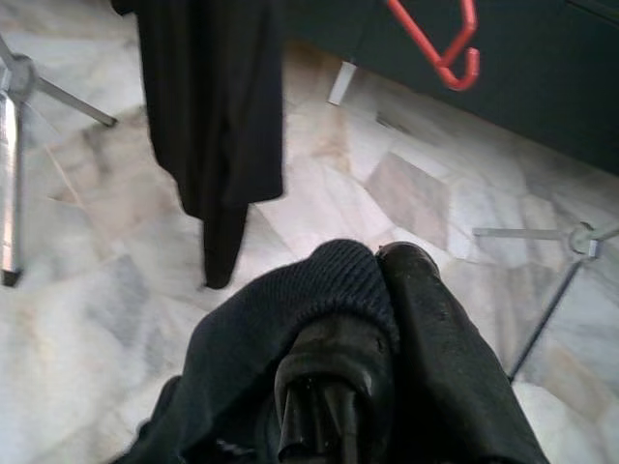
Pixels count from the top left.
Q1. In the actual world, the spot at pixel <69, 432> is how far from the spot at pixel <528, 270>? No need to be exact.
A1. Roughly 46 inches

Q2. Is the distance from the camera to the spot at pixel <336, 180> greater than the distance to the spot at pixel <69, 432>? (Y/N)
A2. Y

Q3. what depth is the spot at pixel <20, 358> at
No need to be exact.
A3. Roughly 27 inches

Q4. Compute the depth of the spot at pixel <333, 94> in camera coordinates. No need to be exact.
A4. Roughly 50 inches

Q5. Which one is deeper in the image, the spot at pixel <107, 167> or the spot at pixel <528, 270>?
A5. The spot at pixel <528, 270>

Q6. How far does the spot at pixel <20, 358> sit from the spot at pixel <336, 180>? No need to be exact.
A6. Roughly 32 inches

